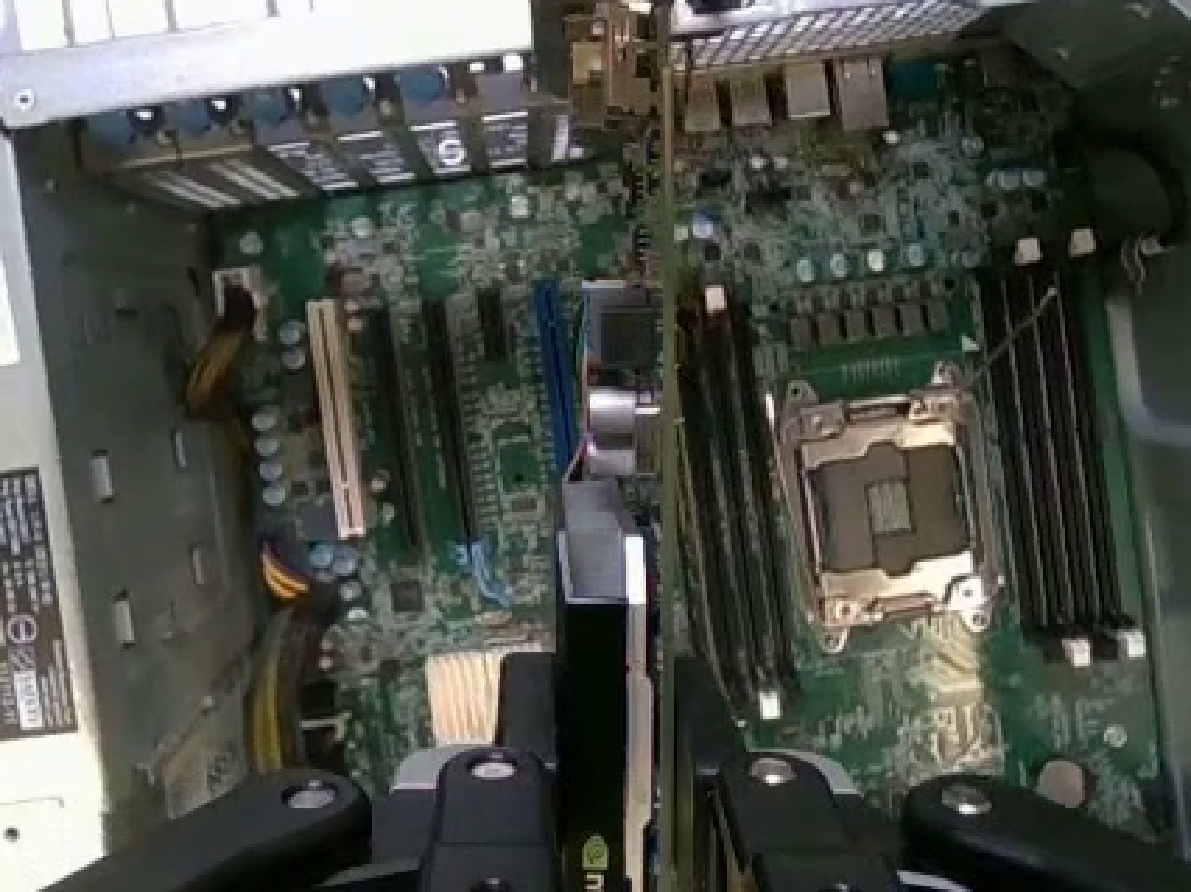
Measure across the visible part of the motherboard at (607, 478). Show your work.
True size ≈ 31.9 cm
Edges: (263, 507), (1121, 437)
Size in pixels = √((1121 − 263)² + (507 − 437)²) = 861 px
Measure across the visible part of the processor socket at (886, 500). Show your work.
True size ≈ 8.2 cm
Edges: (872, 398), (903, 617)
Size in pixels = √((903 − 872)² + (617 − 398)²) = 221 px
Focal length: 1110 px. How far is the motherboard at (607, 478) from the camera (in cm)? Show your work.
Depth = focal length × true size / size in pixels = 1110 × 31.9 / 861 = 41.1 cm
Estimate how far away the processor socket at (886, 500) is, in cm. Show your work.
Depth = focal length × true size / size in pixels = 1110 × 8.2 / 221 = 41.2 cm
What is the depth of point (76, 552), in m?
0.266
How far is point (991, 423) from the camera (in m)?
0.409
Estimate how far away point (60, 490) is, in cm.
26.4
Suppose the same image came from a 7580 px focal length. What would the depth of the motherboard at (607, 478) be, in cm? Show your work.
Depth = focal length × true size / size in pixels = 7580 × 31.9 / 861 = 280.8 cm
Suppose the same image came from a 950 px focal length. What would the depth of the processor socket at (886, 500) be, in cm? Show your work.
Depth = focal length × true size / size in pixels = 950 × 8.2 / 221 = 35.2 cm
